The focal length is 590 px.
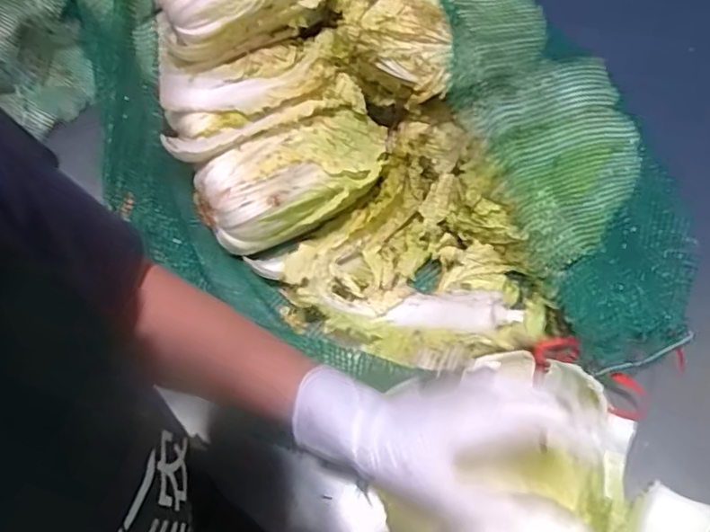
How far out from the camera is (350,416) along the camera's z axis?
38.4 centimetres

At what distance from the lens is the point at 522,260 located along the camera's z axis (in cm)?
64.8

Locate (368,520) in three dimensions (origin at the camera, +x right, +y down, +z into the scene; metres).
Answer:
(0.012, 0.235, 0.549)

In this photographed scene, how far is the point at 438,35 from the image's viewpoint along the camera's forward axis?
59.1 centimetres

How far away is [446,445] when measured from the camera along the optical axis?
34.9 cm

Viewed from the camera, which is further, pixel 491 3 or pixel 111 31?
pixel 111 31

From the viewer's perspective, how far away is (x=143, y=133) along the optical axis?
0.639 meters

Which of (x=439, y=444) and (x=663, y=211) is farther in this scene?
(x=663, y=211)

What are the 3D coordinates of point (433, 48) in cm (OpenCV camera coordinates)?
(7.8, -21.7, 59.2)

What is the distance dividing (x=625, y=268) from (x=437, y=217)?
0.694ft

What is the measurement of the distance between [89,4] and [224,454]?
0.519 meters

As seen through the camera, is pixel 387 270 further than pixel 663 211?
Yes

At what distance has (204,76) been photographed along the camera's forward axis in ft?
2.176

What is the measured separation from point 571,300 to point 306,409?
30.7 centimetres

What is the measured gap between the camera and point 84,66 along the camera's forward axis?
0.870 meters

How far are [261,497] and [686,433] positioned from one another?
1.461ft

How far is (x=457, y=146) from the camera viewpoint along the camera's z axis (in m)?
0.668

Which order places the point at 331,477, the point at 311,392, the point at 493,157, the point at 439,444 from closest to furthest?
1. the point at 439,444
2. the point at 311,392
3. the point at 331,477
4. the point at 493,157

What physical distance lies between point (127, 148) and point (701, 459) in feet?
2.240

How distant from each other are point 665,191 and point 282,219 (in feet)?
1.300

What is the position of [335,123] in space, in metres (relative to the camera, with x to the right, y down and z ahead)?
(-0.021, -0.156, 0.650)

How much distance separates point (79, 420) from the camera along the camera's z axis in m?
0.272

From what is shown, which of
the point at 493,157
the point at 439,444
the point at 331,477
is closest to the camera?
the point at 439,444
